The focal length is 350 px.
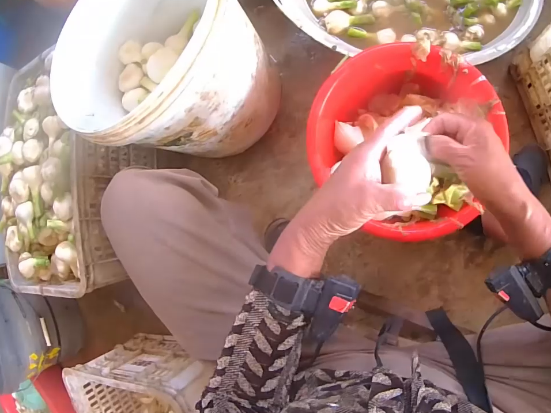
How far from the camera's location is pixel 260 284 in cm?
33.9

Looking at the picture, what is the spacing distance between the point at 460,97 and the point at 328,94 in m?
0.20

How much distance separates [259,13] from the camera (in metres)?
0.78

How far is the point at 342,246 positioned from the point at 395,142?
43.0 cm

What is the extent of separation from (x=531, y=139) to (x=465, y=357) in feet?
1.69

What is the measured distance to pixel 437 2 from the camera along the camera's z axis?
53.9 cm

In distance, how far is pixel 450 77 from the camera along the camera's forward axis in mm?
467

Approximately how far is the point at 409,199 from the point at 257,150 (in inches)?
20.96

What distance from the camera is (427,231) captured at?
17.65 inches

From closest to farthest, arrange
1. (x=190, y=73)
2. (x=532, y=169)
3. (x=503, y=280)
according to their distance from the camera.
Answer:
(x=503, y=280), (x=190, y=73), (x=532, y=169)

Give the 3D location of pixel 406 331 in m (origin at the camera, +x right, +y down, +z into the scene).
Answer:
(0.262, 0.265, 0.667)

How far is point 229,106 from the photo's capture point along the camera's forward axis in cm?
55.5

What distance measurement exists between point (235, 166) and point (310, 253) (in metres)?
0.52

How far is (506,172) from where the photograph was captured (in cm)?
26.9

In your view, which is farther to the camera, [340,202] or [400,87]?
[400,87]

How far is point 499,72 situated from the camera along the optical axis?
2.021 ft

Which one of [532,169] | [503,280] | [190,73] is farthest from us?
[532,169]

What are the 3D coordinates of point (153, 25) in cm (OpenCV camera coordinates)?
(-25.9, -34.0, 59.5)

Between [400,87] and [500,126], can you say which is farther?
[400,87]

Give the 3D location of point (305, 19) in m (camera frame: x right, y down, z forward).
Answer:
(0.036, -0.328, 0.562)

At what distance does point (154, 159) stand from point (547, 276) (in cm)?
82.1

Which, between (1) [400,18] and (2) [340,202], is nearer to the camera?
(2) [340,202]

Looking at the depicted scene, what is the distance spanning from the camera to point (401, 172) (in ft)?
1.01
